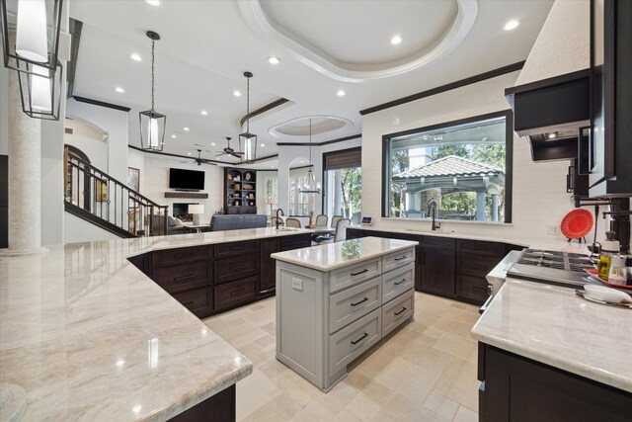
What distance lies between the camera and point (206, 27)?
261cm

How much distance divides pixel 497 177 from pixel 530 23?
1.82 m

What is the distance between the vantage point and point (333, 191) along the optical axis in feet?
24.8

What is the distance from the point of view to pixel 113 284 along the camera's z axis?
1272 mm

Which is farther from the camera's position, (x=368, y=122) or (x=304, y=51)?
(x=368, y=122)

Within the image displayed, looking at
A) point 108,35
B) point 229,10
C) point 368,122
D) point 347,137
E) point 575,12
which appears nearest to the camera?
point 575,12

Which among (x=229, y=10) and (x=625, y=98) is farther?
(x=229, y=10)

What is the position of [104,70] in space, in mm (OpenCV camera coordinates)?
(-3108, -2057, 3719)

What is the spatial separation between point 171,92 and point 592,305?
18.5 feet

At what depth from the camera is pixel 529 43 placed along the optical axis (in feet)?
9.21

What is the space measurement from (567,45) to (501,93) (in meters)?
2.90

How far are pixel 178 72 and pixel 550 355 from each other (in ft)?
15.8

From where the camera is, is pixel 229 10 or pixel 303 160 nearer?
pixel 229 10

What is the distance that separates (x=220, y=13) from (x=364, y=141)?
3206mm

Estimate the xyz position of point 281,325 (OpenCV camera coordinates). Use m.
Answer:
(-0.28, 0.95, 2.09)

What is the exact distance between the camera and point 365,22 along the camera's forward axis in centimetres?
267

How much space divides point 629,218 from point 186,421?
279 centimetres

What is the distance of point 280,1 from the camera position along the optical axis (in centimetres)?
241

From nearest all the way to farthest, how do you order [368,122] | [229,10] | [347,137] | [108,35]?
[229,10], [108,35], [368,122], [347,137]

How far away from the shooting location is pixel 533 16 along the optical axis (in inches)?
95.1

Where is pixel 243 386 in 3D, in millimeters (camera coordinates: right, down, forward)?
(-528, 1279, 1844)

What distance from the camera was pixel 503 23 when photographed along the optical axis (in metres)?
2.52

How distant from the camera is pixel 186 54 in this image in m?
3.10
